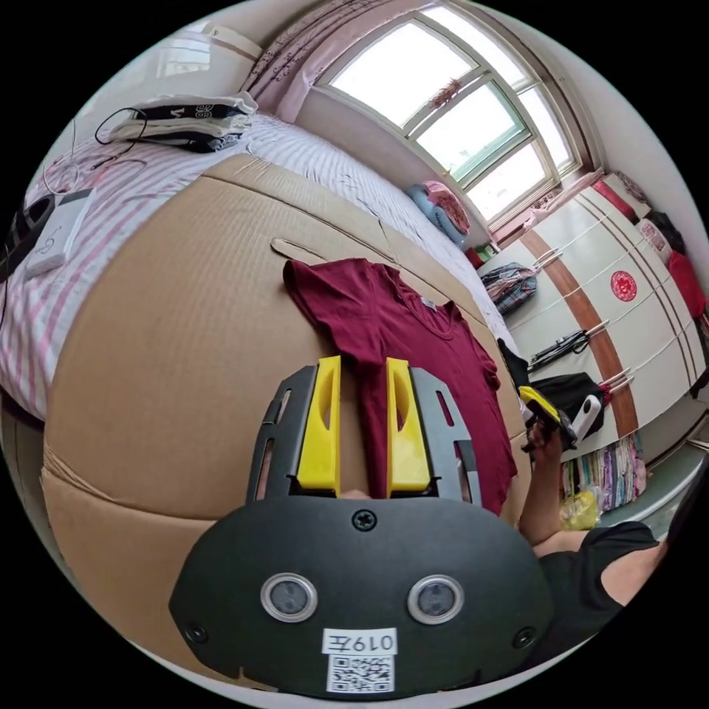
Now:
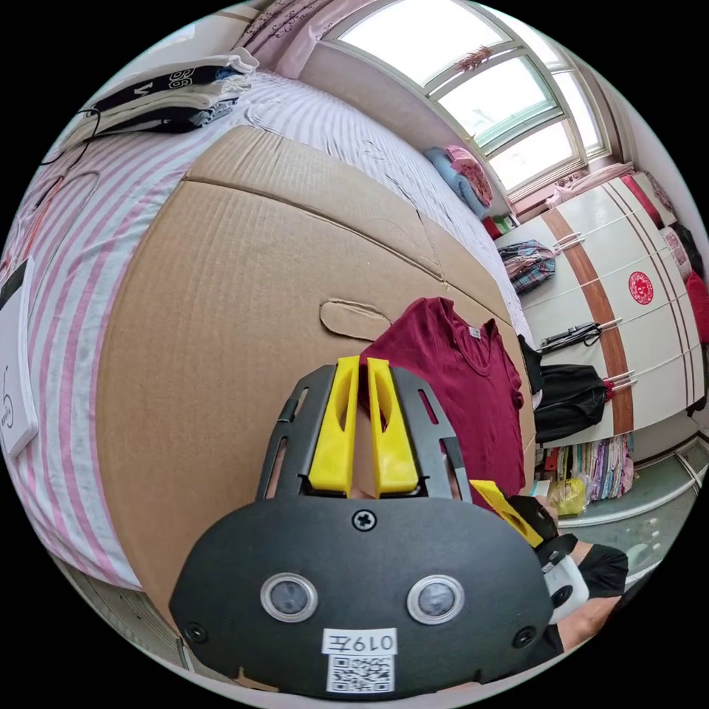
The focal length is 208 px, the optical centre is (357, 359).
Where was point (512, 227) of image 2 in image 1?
[493, 255]
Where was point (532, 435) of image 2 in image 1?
[522, 431]
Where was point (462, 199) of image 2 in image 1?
[440, 228]
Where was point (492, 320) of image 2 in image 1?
[453, 304]
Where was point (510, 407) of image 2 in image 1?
[483, 384]
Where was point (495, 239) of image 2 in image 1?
[477, 267]
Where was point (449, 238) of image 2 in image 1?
[410, 243]
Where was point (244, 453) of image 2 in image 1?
[193, 287]
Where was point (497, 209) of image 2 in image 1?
[477, 238]
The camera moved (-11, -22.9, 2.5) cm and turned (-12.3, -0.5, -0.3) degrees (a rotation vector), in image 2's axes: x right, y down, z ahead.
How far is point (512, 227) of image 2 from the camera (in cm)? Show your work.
In image 1: (493, 255)
Lens distortion: too large to triangulate
Estimated depth ≈ 230.2 cm
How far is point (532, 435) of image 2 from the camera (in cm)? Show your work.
In image 1: (522, 431)
Lens distortion: too large to triangulate
Estimated depth ≈ 83.5 cm
